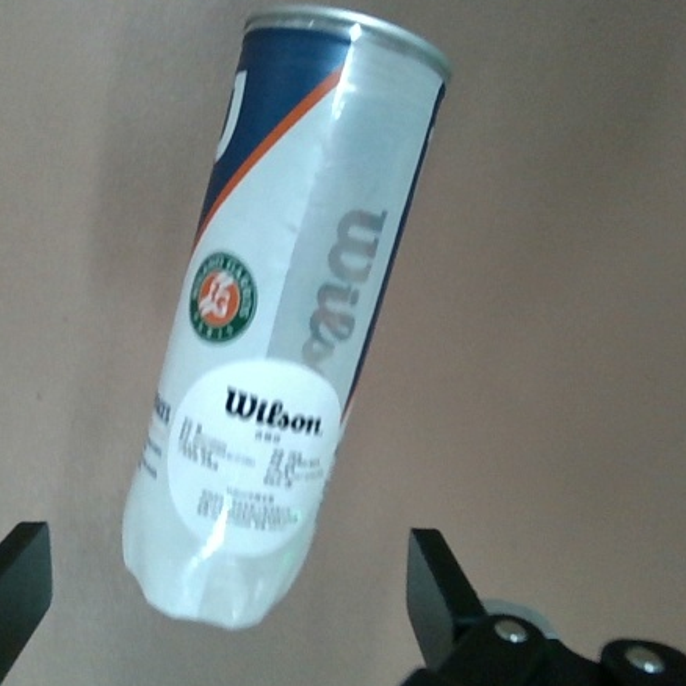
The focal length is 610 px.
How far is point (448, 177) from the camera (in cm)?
26.4
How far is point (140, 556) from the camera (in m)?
0.223
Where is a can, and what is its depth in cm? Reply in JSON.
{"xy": [337, 91], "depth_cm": 18.3}
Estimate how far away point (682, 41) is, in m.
0.263
